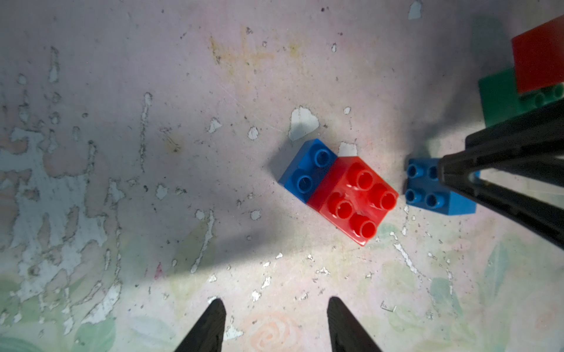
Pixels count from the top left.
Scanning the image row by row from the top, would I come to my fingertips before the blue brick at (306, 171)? No
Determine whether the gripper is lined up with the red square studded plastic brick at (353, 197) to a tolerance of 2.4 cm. No
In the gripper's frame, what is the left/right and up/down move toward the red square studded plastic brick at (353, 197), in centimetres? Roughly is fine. Right 4 cm / up 4 cm
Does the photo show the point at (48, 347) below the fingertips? Yes
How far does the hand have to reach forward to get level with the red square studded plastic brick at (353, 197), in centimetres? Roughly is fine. 2 cm
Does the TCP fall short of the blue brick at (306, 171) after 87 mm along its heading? No
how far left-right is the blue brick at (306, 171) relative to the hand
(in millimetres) Right 17 mm
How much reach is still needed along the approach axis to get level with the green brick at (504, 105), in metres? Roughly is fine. 0.08 m
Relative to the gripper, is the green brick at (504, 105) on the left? No
